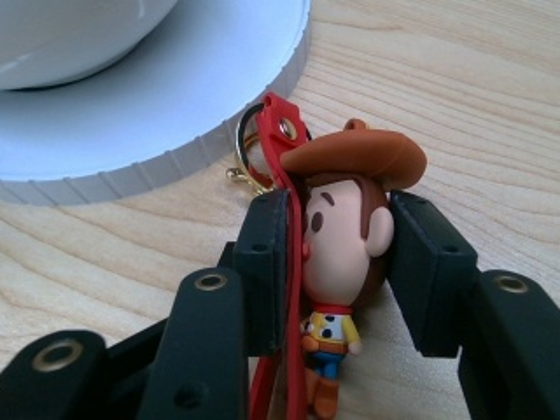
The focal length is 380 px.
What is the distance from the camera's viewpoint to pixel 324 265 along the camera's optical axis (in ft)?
0.288

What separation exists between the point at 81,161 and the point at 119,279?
0.124 feet

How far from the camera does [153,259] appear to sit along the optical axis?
120 mm

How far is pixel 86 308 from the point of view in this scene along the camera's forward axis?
0.374 ft

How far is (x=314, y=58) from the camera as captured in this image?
0.506 feet

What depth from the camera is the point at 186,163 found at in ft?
0.418

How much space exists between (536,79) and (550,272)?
82mm

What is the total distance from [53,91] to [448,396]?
6.17 inches

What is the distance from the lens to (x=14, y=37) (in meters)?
0.091

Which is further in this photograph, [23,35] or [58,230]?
[58,230]

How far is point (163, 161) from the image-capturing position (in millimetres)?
123

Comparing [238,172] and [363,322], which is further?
[238,172]

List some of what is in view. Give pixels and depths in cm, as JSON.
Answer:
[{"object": "small cowboy figure keychain", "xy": [340, 230], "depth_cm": 9.0}]

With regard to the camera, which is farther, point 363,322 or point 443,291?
point 363,322

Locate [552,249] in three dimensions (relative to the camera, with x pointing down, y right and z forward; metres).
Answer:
(0.013, 0.087, 0.115)

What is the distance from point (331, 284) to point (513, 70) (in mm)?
128

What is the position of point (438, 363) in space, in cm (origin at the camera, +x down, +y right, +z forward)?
(4.3, 4.4, 10.3)

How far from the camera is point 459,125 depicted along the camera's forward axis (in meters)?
0.137
